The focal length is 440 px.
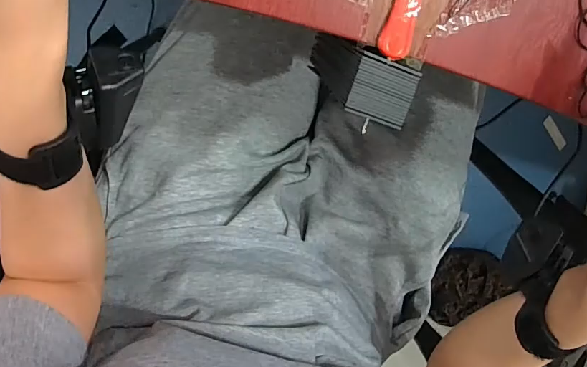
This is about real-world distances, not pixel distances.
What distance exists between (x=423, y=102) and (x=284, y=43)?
0.503ft

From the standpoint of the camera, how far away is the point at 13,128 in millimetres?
179

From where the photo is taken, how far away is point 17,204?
223 mm

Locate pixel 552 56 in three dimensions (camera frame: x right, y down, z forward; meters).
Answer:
(0.153, -0.066, 0.215)

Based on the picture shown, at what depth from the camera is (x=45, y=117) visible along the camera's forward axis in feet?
0.597

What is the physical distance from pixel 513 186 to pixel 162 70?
38.5cm

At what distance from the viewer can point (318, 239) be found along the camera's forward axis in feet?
1.363

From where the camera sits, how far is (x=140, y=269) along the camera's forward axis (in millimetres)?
378

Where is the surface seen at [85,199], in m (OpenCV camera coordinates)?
(-0.130, 0.013, 0.257)

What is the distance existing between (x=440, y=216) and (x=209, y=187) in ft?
0.787

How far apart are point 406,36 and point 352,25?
0.088 ft

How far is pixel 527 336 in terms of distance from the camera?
0.842 ft

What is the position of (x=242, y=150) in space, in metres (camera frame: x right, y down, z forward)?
(-0.046, -0.029, 0.394)

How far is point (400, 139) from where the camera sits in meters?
0.432

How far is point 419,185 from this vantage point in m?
0.430

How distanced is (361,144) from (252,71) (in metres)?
0.128

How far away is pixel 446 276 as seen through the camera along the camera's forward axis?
1101 mm
